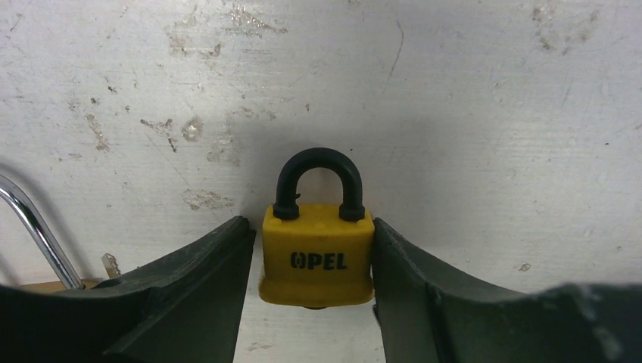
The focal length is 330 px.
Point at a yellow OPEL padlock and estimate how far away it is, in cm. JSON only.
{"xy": [317, 234], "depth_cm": 12.2}
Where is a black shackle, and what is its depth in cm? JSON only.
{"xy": [315, 158], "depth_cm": 12.2}
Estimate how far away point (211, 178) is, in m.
0.140
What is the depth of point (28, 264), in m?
0.162
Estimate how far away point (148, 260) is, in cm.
16.1
